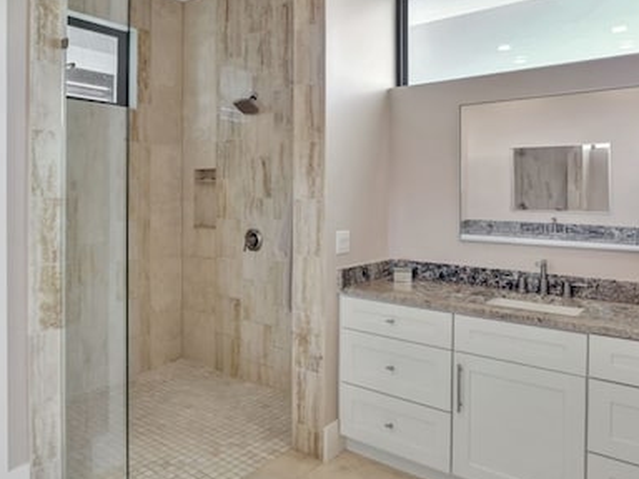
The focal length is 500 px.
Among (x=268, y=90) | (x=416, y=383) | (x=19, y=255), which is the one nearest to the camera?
(x=19, y=255)

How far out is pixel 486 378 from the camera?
2.33 m

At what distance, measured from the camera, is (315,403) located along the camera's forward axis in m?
2.74

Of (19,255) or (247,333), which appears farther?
(247,333)

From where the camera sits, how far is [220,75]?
12.3 feet

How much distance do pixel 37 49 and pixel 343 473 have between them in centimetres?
250

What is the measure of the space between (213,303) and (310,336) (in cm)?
149

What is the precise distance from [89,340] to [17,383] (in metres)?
0.33

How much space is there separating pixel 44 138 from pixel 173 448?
179 centimetres

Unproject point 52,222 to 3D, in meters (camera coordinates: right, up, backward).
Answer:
(-1.23, 0.08, -2.19)

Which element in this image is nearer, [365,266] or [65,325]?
[65,325]

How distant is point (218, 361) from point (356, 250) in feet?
5.73

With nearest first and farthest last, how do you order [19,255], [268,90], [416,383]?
1. [19,255]
2. [416,383]
3. [268,90]

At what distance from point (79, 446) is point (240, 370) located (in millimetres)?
1621

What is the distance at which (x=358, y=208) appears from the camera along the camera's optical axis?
2873mm

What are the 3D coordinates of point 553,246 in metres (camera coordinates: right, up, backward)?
(1.19, -0.03, -2.65)

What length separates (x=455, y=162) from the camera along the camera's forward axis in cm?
292

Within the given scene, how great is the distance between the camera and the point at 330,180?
104 inches

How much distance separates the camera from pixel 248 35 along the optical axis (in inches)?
141

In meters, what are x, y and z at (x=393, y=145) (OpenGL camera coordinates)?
(0.46, 0.60, -3.12)

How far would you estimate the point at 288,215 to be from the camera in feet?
11.4

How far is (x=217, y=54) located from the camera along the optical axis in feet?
12.3

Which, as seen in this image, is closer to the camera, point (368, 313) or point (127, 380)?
point (127, 380)
